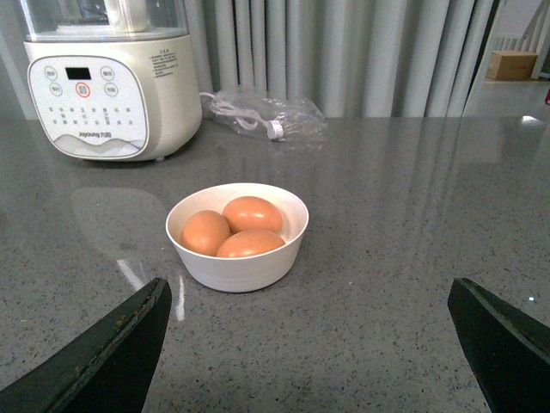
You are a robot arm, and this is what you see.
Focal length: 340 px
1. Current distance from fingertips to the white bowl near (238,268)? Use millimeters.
Something like 147 millimeters.
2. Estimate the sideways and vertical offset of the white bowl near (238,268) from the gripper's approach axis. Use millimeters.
Go 35 millimeters to the left and 87 millimeters down.
